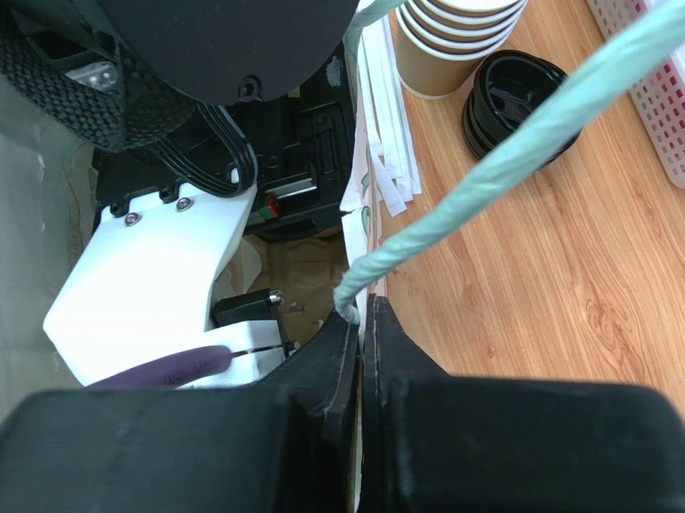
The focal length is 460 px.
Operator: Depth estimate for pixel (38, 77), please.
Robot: 99 mm
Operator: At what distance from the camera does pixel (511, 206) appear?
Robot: 396 mm
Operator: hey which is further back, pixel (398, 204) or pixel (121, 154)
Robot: Pixel (398, 204)
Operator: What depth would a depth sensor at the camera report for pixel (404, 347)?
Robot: 100 mm
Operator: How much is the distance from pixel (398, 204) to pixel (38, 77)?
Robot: 314 mm
